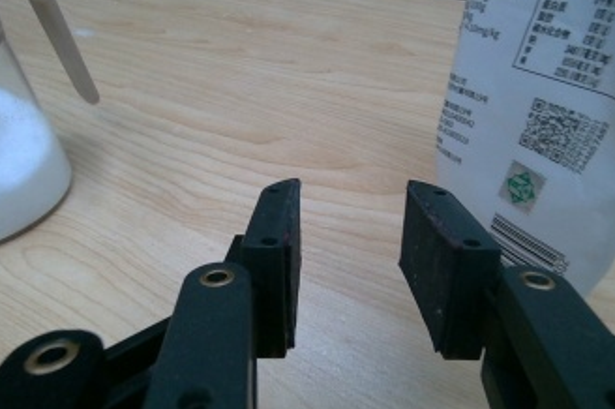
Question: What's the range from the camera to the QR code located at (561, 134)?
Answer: ~11.0 centimetres

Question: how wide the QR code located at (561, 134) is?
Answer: ~1.4 centimetres

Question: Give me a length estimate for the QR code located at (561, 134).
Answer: ~1.9 centimetres

